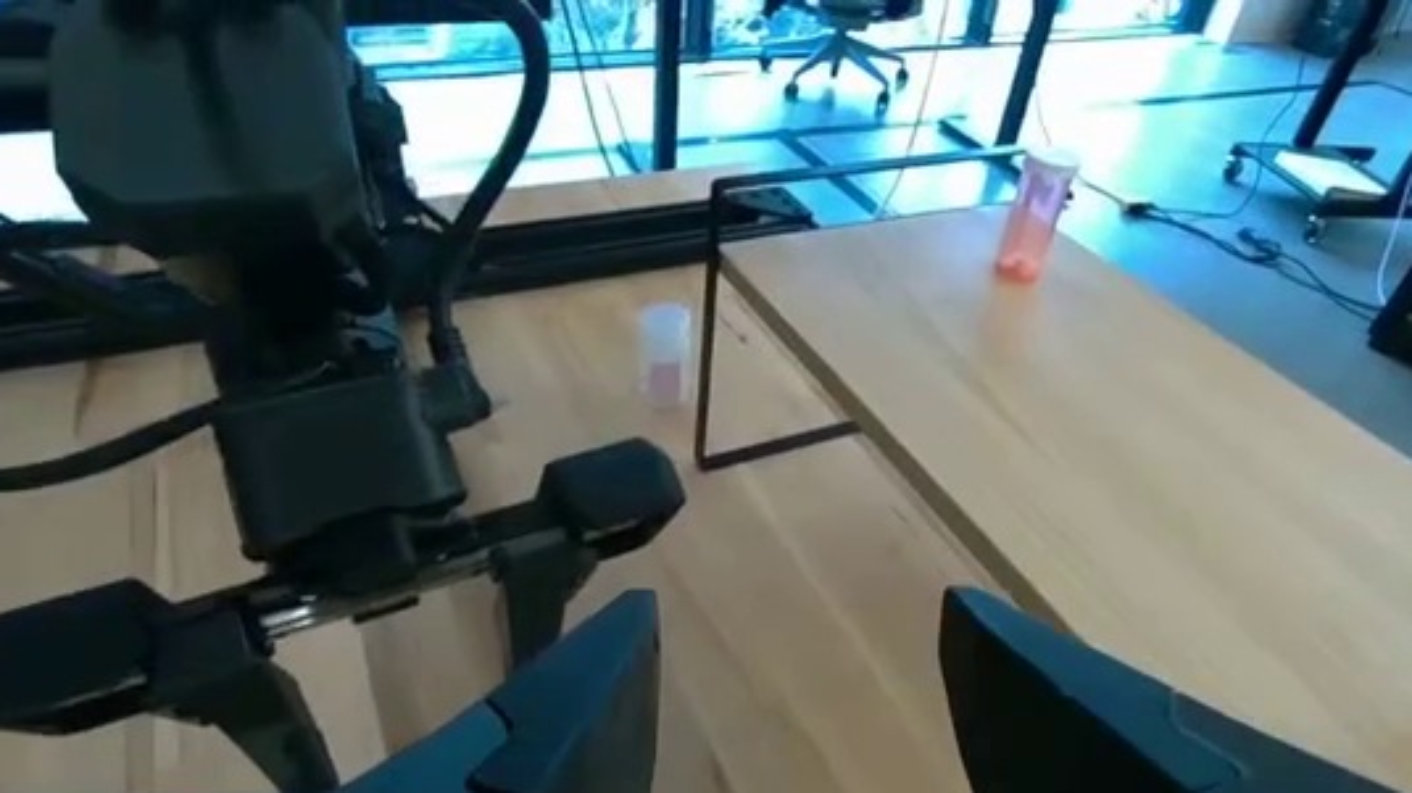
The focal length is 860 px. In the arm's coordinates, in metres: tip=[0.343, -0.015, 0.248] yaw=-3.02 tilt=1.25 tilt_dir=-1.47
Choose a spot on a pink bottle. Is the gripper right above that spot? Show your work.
Pink bottle: at (1052, 167)
Where the gripper would land: below the image
Offset right in the image ≈ 0.136 m
Offset up in the image ≈ 0.318 m
Image right, in the arm's axes = (cos(yaw), sin(yaw)) = (cos(-3.02), sin(-3.02)) = (-0.993, -0.121)
Image up, in the arm's axes = (-sin(yaw), cos(yaw)) = (0.121, -0.993)
Move = offset right * image right + offset up * image up = 0.136 * (-0.993, -0.121) + 0.318 * (0.121, -0.993) = (-0.097, -0.332) m
Goal = tip + move = (0.343, -0.015) + (-0.097, -0.332) = (0.246, -0.347) m
Distance to move = sqrt((-0.097)^2 + (-0.332)^2) = 0.346 m
Lined up (within 0.02 m)? 0.346 >= 0.02, so no
